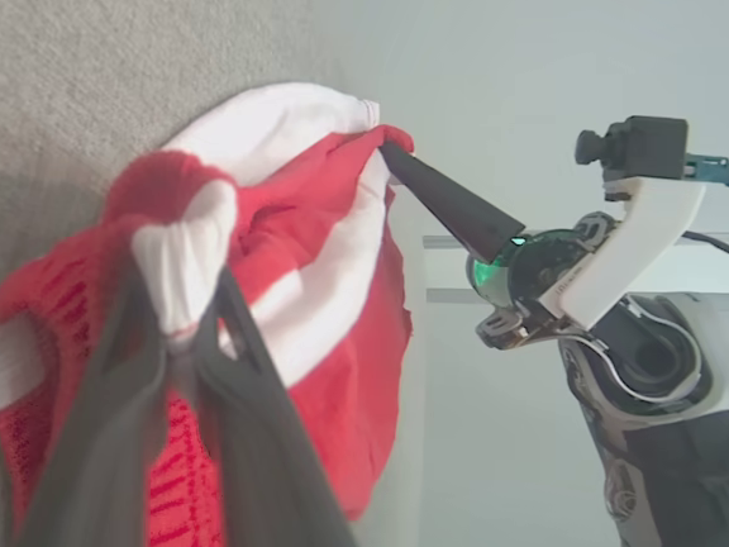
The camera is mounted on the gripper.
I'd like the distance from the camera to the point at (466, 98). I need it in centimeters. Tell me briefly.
It's roughly 75.0 cm from the lens.
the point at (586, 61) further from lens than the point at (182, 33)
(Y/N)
Y.
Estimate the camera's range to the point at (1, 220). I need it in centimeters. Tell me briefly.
11.7 cm from the camera.
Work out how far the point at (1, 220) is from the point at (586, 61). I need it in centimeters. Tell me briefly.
It's about 71.6 cm.
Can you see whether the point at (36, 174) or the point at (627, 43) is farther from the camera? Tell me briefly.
Probably the point at (627, 43).
